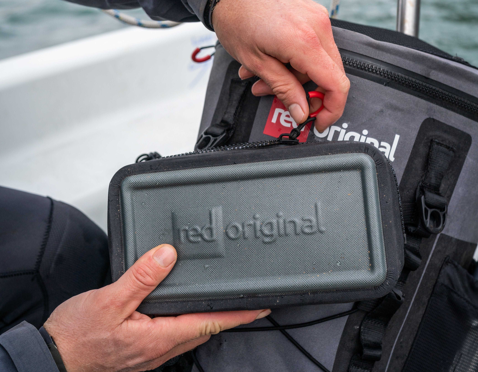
<question>In this picture, how far from the camera is the blue and white rope at (x=140, y=21)?
A. 0.413 meters
B. 0.696 meters</question>
<answer>B</answer>
<question>How far away does the black buckle at (x=431, y=215) sit from the point where this was shot?
A. 0.425 meters
B. 0.250 meters
C. 0.146 meters</question>
<answer>A</answer>
<question>Straight-line distance, the black buckle at (x=431, y=215) to the black elastic cord at (x=292, y=325)?
A. 0.033 meters
B. 0.145 meters
C. 0.069 meters
D. 0.016 meters</question>
<answer>B</answer>
<question>Which is farther from the spot the photo was taken from, the point at (x=77, y=127) or the zipper teeth at (x=229, y=148)?
A. the point at (x=77, y=127)
B. the zipper teeth at (x=229, y=148)</question>
<answer>A</answer>
<question>the point at (x=97, y=270) vs the black waterproof pouch at (x=261, y=226), which is further away
A. the black waterproof pouch at (x=261, y=226)
B. the point at (x=97, y=270)</question>
<answer>B</answer>
<question>Find the depth of the black elastic cord at (x=292, y=325).
A. 0.428 meters
B. 0.208 meters</question>
<answer>A</answer>
<question>I need to know if the point at (x=328, y=125) is closer than 0.86 meters to the camera.
A. Yes
B. No</question>
<answer>A</answer>
